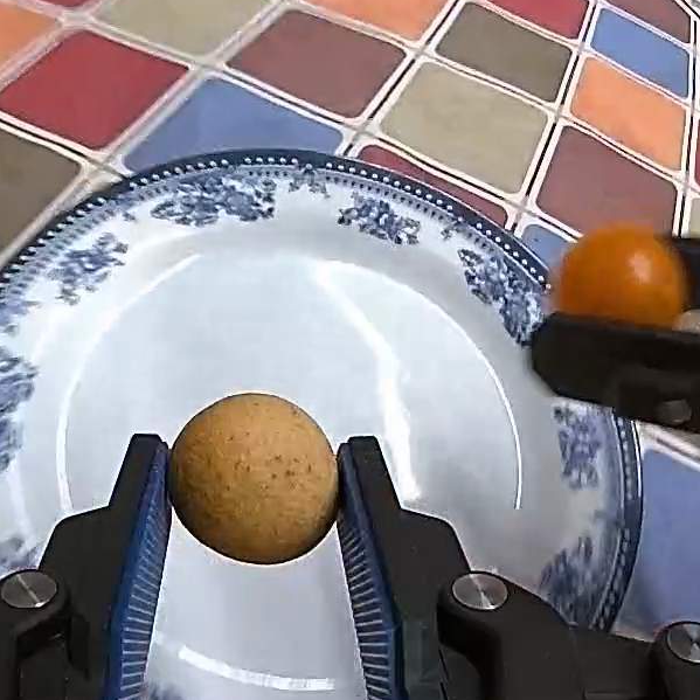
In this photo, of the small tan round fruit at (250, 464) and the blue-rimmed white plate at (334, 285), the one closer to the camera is the small tan round fruit.
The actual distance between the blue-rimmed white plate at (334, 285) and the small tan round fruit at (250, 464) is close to 14 cm.
